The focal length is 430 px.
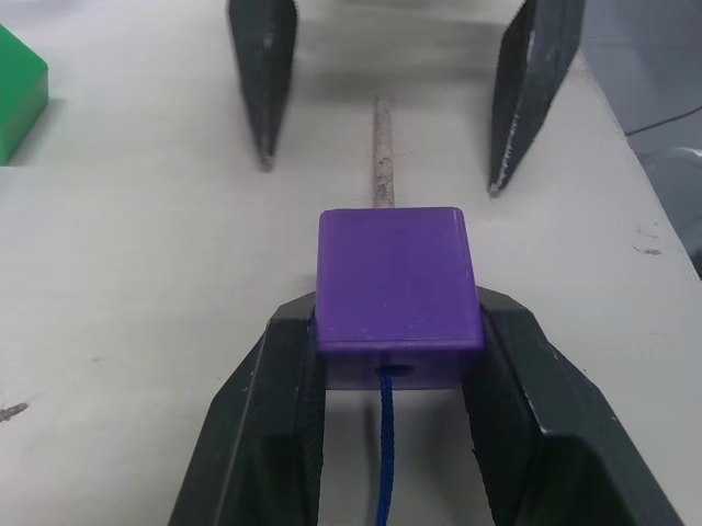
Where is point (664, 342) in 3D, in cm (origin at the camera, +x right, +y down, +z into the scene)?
(7.7, 2.0, 10.5)

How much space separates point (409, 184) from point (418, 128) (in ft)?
0.082

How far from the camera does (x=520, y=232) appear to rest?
0.397 ft

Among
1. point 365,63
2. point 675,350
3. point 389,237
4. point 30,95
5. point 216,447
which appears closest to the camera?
point 216,447

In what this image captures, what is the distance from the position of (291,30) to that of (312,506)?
0.126 meters

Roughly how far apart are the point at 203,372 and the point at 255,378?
4.1cm

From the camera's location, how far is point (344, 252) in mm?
82

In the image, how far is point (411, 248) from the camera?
0.081 metres

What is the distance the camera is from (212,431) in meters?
0.061

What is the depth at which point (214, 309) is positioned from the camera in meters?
0.108

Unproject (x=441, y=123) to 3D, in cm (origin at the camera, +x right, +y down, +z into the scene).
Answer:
(3.0, -4.6, 14.4)

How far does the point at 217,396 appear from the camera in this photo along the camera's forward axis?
0.216 ft

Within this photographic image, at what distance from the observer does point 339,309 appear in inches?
2.97

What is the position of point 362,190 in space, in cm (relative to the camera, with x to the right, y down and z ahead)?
(0.3, -2.1, 12.8)

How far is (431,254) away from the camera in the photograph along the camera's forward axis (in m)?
0.080

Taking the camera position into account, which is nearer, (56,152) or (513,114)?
(513,114)

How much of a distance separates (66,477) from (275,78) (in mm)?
108

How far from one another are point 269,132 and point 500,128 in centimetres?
6.5

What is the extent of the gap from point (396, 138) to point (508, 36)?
0.141 feet

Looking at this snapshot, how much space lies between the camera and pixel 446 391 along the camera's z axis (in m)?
0.094

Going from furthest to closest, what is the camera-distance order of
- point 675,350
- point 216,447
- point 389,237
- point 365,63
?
point 365,63
point 675,350
point 389,237
point 216,447

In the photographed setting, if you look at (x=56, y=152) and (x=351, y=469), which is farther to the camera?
(x=56, y=152)
